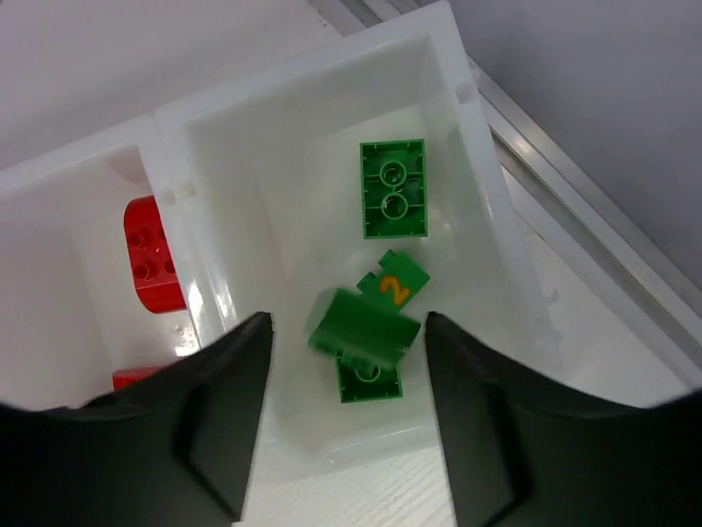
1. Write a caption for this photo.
A black gripper hovers over a white bin of toy bricks, with another bin beside it.
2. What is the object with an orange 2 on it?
A green toy brick
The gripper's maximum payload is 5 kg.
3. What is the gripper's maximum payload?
5 kg
4. Is point (467, 397) set back farther from the camera than point (319, 107)? (yes/no)
no
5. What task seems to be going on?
Sorting toy bricks into bins by colour
6. How much is the distance from point (320, 470) to the red brick @ (151, 256), in m? Reply in plain English.
roughly 0.130 m
